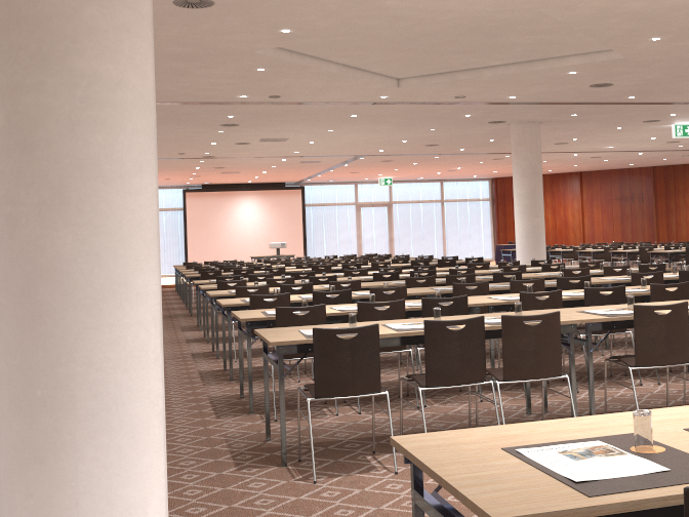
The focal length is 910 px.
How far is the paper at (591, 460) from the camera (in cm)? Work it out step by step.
Endpoints: (516, 450), (667, 470)
True span ≈ 43.9 cm
Span in the image = √((667 − 516)² + (470 − 450)²) = 152 px
Distance from the camera = focal length × true span / span in the image = 910 × 43.9 / 152 = 262.8 cm
